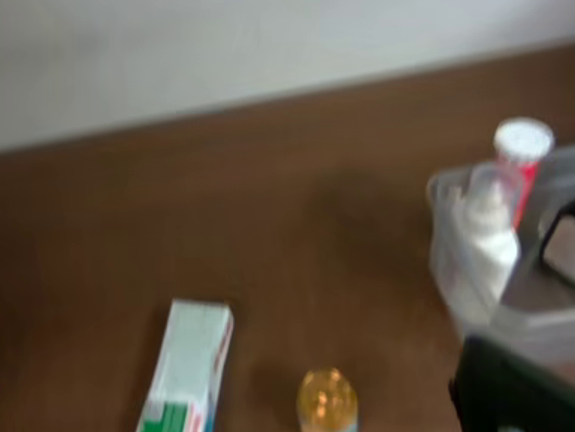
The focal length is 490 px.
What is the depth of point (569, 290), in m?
0.396
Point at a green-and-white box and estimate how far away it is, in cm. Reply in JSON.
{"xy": [175, 425], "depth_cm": 35.4}
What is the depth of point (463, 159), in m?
0.515
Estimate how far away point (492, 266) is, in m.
0.329
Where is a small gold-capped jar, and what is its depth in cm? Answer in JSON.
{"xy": [329, 395], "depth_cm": 32.7}
